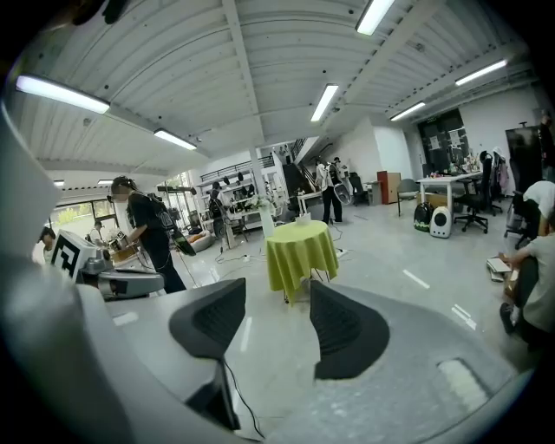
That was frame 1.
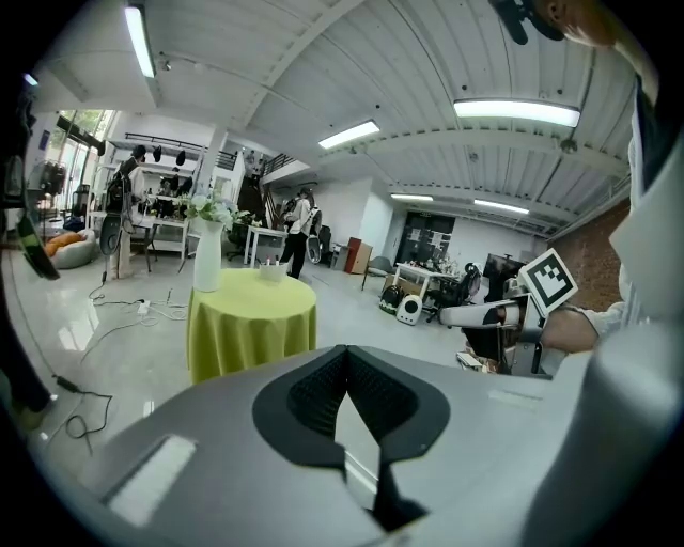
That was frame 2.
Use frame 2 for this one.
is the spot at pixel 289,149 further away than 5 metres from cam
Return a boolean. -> False
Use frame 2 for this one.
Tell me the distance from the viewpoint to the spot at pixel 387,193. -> 4.59 metres from the camera.
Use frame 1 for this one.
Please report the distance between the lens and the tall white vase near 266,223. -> That's 0.99 metres.
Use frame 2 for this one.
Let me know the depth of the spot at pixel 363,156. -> Its depth is about 3.13 metres.
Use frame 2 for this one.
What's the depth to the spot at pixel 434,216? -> I'd estimate 4.48 metres.
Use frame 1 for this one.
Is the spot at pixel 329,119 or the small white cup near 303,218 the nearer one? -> The small white cup near 303,218 is nearer the lens.
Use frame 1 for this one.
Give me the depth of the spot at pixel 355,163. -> Looks like 4.17 metres.
